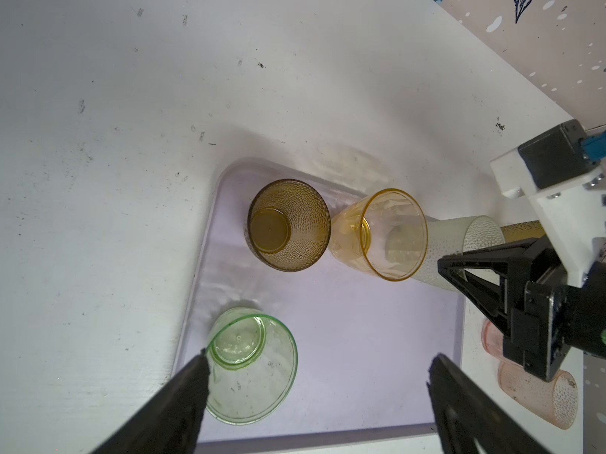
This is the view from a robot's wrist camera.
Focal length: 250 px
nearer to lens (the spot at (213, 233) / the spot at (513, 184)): the spot at (513, 184)
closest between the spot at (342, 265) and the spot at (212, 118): the spot at (212, 118)
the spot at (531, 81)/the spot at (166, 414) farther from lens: the spot at (531, 81)
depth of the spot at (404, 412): 34 cm
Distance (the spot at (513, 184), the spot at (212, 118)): 28 cm
